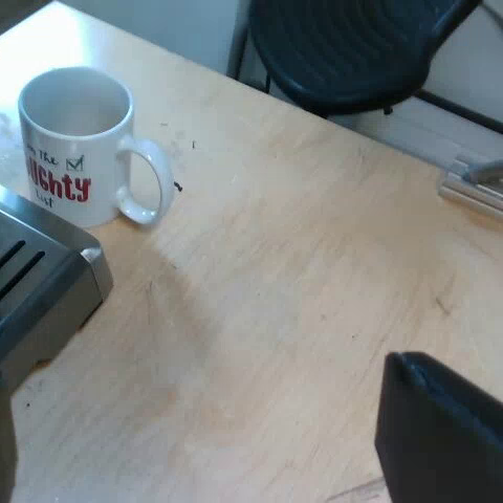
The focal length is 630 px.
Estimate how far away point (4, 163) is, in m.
0.533
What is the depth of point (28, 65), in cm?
61.7
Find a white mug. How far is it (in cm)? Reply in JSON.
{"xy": [75, 110], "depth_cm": 49.7}
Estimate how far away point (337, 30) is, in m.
1.107
